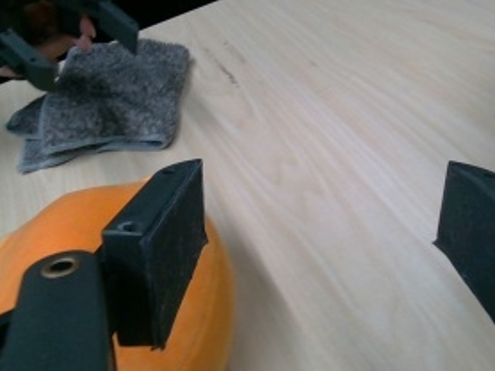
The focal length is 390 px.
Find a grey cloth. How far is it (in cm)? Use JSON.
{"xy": [111, 111], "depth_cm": 35.1}
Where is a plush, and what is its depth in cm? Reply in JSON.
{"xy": [66, 227], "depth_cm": 17.1}
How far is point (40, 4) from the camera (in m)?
0.32
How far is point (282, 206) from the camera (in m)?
0.29
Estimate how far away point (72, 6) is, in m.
0.30
